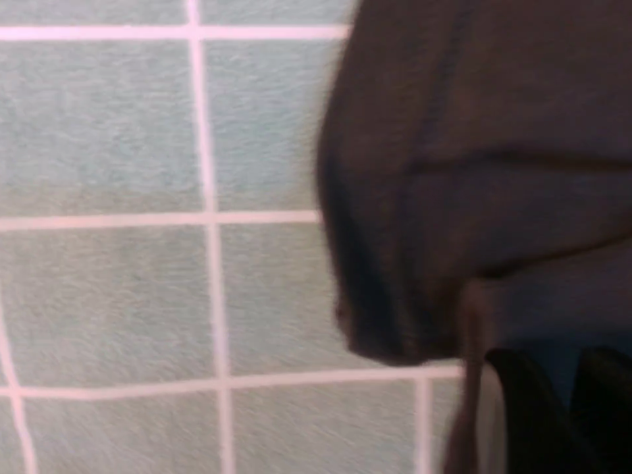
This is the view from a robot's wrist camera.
(1) depth from camera for the shirt at [526, 131]
(in centimetres) Reply in plain English.
Solution: The depth is 12.5 cm.
(2) Is the point at [66, 216] at less than 6 cm from the camera?
Solution: no
(3) When you look at this photo, can you tell me which of the two, the point at [418, 306] or the point at [485, 384], is positioned farther away from the camera that took it? Reply in plain English.
Solution: Probably the point at [418, 306].
(4) Determine the distance from the point at [212, 310] to the shirt at [526, 131]. (in centimetres) Reply in plain English.
Solution: approx 8.1 cm
